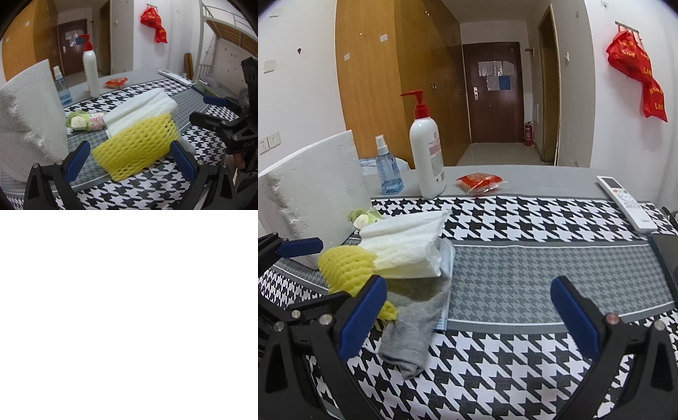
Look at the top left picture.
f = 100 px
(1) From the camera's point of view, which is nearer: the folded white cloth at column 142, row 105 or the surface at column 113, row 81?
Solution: The folded white cloth at column 142, row 105 sits closer.
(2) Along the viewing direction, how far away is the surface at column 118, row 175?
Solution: Its depth is about 4.7 inches.
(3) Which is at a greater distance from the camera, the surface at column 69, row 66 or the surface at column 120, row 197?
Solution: My answer is the surface at column 69, row 66.
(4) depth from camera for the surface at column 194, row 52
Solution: Its depth is about 64.0 inches.
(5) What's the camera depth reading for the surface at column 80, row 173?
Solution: 5.1 inches or so.
